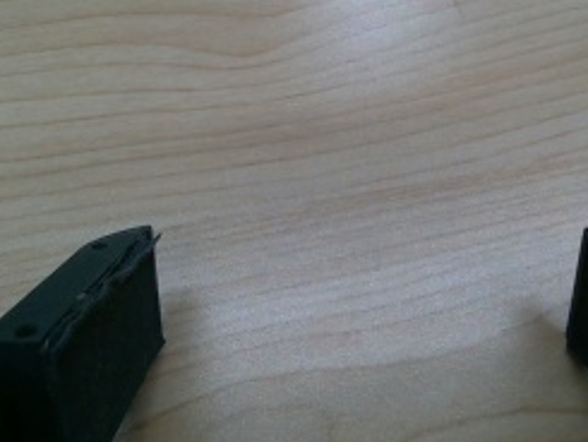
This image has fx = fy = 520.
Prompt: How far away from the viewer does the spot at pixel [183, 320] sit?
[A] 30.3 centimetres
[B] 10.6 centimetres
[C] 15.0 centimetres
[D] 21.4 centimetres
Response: B

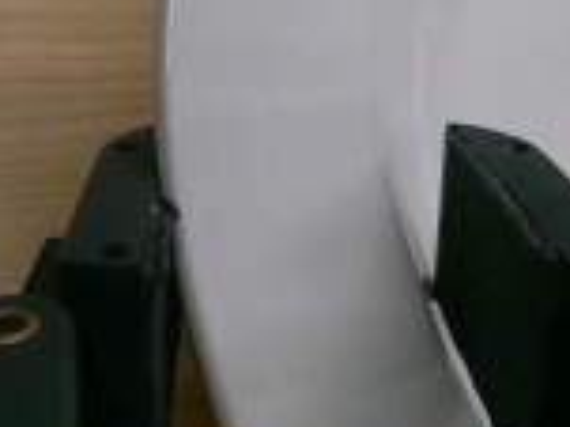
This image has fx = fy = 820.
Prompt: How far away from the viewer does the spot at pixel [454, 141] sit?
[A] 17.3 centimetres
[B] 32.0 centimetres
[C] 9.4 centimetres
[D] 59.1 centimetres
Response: C

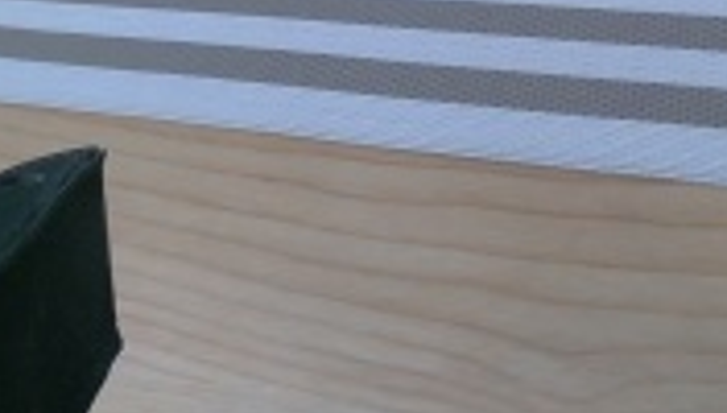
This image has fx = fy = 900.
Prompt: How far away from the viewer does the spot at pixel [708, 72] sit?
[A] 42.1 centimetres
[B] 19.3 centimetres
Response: B

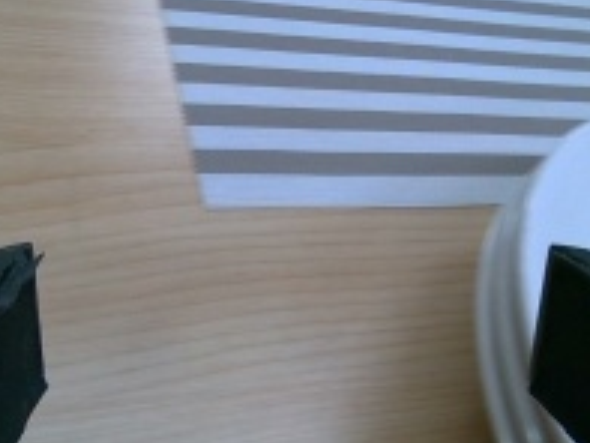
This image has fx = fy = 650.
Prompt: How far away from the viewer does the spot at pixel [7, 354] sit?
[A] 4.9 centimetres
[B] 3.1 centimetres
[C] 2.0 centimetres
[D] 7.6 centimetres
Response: D

